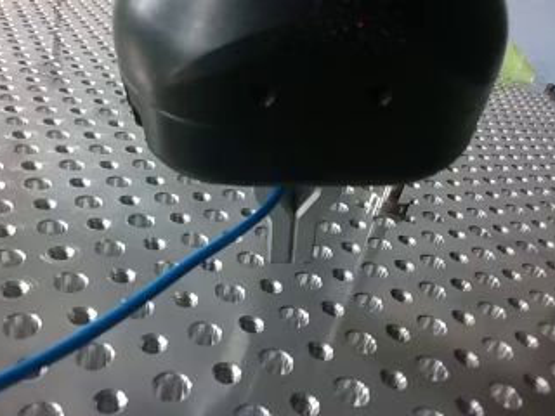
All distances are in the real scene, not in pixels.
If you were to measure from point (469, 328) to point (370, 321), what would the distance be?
0.033 metres

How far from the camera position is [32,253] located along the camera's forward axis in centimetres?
14.8

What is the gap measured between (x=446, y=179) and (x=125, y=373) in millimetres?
208

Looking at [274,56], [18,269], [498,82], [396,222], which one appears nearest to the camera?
[274,56]

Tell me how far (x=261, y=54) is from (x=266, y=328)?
88 millimetres

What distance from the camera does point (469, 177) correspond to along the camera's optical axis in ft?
0.952

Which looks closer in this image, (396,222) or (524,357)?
(524,357)

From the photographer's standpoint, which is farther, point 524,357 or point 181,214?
point 181,214

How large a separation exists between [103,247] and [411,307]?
0.099 meters

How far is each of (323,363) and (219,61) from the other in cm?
9.0

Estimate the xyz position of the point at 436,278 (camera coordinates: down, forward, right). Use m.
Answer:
(0.025, 0.189, 0.056)

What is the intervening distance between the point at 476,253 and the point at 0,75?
0.243 metres

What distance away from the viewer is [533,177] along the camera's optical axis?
0.319m

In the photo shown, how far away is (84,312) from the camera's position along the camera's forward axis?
0.133m

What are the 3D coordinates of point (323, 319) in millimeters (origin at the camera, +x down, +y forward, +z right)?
(33, 154, 13)

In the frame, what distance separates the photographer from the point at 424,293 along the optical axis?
0.178 m

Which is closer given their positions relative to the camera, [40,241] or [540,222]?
[40,241]

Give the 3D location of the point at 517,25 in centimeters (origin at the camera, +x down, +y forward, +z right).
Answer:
(-29.8, 89.2, 39.1)

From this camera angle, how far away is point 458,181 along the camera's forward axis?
28.1 centimetres

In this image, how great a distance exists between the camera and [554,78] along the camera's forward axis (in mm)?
753

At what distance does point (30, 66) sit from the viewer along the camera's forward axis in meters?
0.288

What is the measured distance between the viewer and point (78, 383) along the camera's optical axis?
0.114 meters

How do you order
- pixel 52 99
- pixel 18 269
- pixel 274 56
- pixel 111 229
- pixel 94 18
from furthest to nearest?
pixel 94 18 > pixel 52 99 > pixel 111 229 > pixel 18 269 > pixel 274 56
